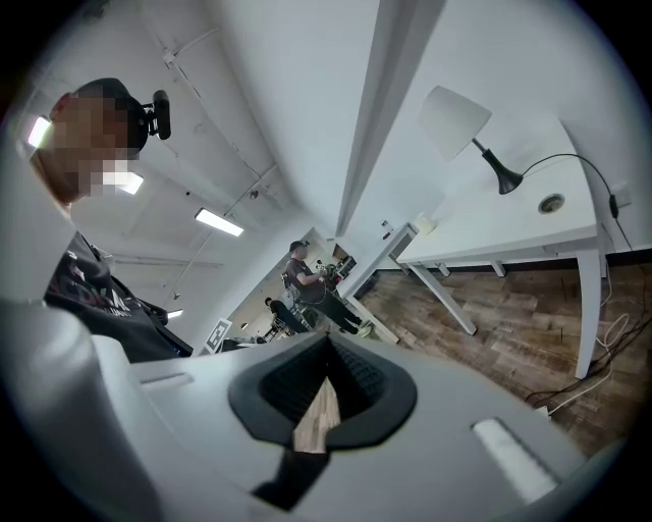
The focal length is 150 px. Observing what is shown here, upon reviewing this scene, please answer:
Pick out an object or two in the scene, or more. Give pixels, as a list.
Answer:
- black stem (501, 172)

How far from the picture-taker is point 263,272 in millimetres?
3737

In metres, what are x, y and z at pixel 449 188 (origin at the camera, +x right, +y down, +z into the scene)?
(0.760, -0.440, 0.773)

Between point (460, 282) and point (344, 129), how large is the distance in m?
1.575

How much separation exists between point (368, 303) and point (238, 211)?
3.110m

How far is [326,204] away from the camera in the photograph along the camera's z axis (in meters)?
2.354

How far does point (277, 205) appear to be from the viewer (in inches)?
141.84

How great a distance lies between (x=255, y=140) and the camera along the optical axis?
5.783 feet

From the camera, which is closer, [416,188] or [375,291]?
[416,188]

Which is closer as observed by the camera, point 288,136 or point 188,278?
point 288,136

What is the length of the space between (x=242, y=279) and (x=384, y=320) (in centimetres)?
349.1

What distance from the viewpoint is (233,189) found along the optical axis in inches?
89.41

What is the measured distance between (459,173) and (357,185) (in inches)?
42.66

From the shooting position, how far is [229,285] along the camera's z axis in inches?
142.42

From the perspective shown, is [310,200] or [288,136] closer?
[288,136]

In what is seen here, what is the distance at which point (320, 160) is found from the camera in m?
1.431

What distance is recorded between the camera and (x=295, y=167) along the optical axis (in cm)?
201.5

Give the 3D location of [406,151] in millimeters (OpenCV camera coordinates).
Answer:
(502, -688, 814)
